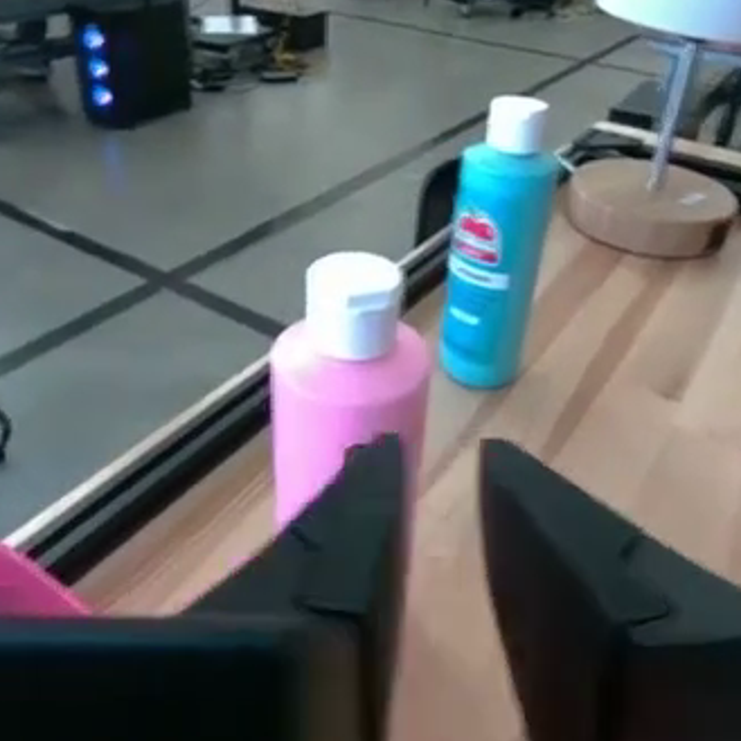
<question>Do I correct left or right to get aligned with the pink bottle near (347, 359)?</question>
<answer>left</answer>
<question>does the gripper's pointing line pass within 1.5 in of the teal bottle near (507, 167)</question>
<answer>No</answer>
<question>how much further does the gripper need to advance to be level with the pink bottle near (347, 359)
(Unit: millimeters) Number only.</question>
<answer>103</answer>
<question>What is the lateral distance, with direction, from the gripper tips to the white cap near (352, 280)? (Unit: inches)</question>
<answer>0.8 to the left</answer>
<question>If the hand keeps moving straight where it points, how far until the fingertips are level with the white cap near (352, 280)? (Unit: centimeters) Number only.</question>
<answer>10.5</answer>
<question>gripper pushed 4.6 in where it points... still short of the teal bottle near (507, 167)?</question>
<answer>Yes</answer>
